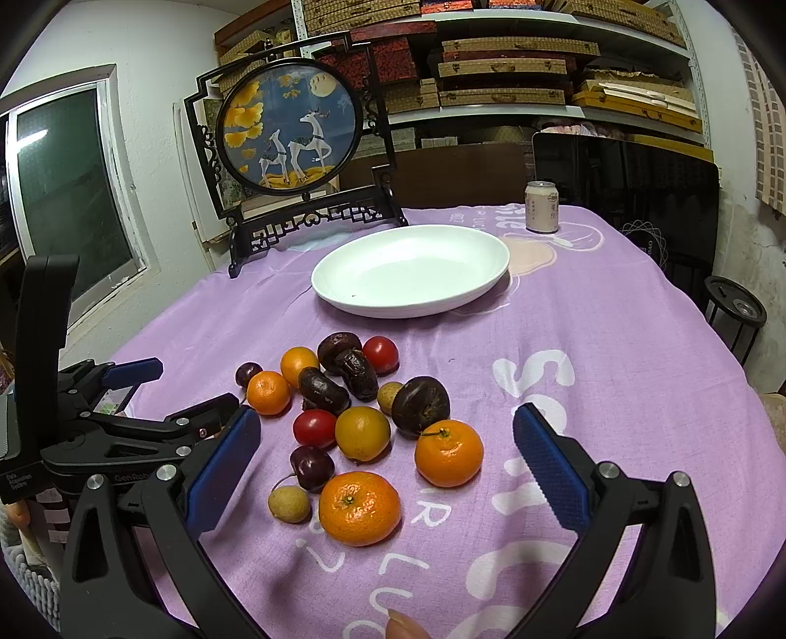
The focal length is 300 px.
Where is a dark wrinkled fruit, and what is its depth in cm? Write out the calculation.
Location: (421, 402)
Endpoints: (393, 420), (445, 389)
Size in the image = sqrt((445 - 393)**2 + (420 - 389)**2) = 61 px
Physical size ~ 4.0 cm
Depth = focal length * physical size / size in the image = 300 * 4.0 / 61 = 19.7 cm
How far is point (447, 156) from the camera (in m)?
1.105
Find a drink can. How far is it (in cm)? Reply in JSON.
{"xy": [541, 196], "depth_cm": 45.0}
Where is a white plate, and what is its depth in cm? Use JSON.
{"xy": [424, 269], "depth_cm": 41.1}
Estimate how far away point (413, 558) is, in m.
0.126
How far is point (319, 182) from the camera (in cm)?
57.9
